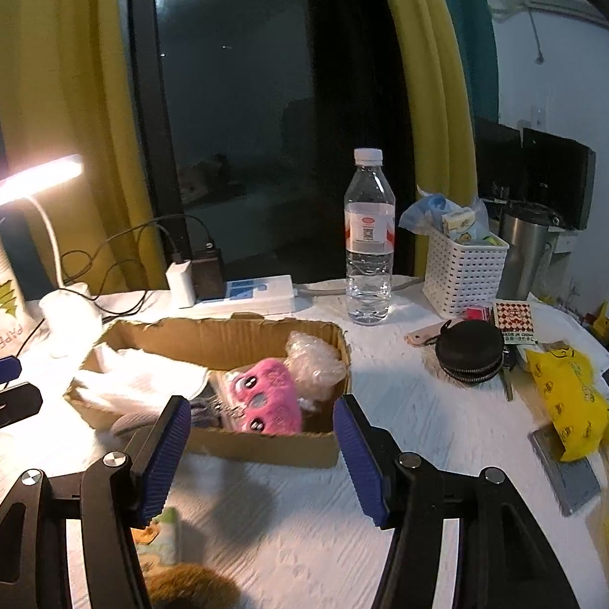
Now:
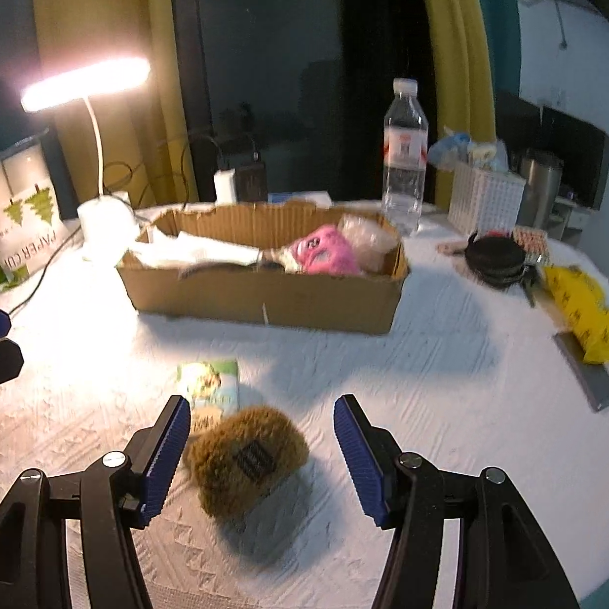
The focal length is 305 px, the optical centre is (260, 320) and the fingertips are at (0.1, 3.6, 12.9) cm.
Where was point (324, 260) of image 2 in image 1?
[261, 405]
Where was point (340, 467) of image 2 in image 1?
[270, 605]
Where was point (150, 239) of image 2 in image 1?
[99, 360]
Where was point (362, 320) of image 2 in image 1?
[304, 459]
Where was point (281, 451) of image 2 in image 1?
[206, 602]
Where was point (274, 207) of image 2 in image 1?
[220, 320]
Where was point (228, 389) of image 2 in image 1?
[167, 538]
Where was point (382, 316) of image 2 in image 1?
[324, 457]
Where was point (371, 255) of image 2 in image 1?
[317, 389]
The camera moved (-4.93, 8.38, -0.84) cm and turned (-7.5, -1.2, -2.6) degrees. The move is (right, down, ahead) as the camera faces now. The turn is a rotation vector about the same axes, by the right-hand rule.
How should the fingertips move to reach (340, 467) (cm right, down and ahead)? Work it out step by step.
Same point in image 1: (270, 605)
Lens distortion: too large to triangulate
Depth by eye ≈ 17.4 cm
Right of the camera ≈ 5.1 cm
Down from the camera ≈ 9.4 cm
From the fingertips = (right, down, depth) - fingertips = (5.1, 9.4, 17.4) - (0.1, 3.6, 12.9) = (5.0, 5.8, 4.5) cm
Between the fingers? no
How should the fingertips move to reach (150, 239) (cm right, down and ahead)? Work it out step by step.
Same point in image 1: (99, 360)
Lens distortion: too large to triangulate
Depth by eye ≈ 31.6 cm
Right of the camera ≈ -12.3 cm
Down from the camera ≈ -9.0 cm
From the fingertips = (right, down, depth) - fingertips = (-12.3, -9.0, 31.6) - (0.1, 3.6, 12.9) = (-12.4, -12.6, 18.7) cm
Between the fingers? no
